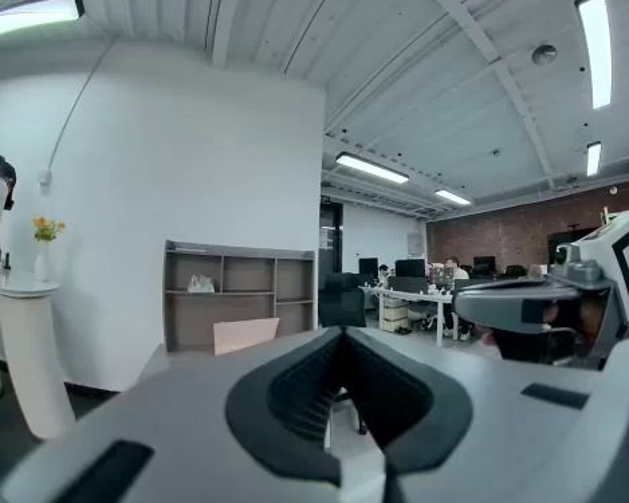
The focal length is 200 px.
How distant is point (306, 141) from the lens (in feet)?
4.86

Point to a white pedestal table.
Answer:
[24, 350]

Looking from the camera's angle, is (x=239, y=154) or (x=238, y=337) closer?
(x=238, y=337)

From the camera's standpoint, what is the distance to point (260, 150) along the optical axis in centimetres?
133.6

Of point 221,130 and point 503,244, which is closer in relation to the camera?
point 221,130

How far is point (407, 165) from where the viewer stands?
291.3 centimetres

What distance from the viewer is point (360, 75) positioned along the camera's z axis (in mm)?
1398

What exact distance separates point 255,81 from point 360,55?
89.0cm

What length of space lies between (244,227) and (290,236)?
0.31 m

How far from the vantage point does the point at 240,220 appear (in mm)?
1275

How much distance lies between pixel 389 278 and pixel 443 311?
3.377ft

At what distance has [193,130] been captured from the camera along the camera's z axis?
1145mm

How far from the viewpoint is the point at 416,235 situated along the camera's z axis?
4524 mm

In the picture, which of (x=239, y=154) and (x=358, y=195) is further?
(x=358, y=195)

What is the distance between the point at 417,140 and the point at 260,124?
2047mm

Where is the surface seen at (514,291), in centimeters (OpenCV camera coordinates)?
(16.3, 3.9, 12.0)

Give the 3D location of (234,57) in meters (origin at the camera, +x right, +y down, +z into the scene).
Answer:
(-0.745, -1.601, 1.231)

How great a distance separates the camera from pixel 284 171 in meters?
1.41
